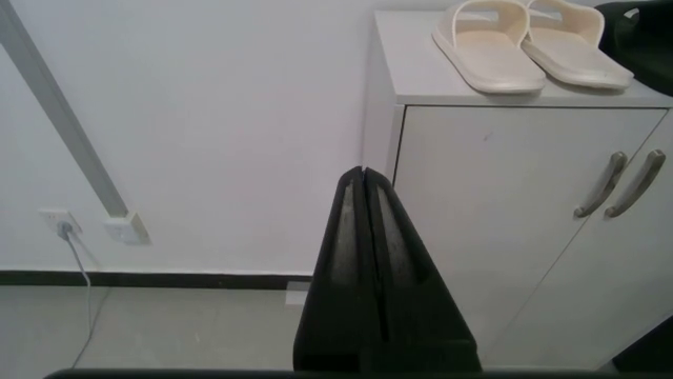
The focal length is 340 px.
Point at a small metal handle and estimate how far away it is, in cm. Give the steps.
Location: (617, 159)
Opposite edges: (582, 217), (625, 154)
Apparent span = sqrt((625 - 582)^2 + (217 - 154)^2) = 76 px
Real span ≈ 7.3 cm
Depth = focal length * real span / apparent span = 340 * 7.3 / 76 = 32.7 cm
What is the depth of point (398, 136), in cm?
28.3
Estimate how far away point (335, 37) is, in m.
0.471
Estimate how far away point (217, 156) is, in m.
0.591
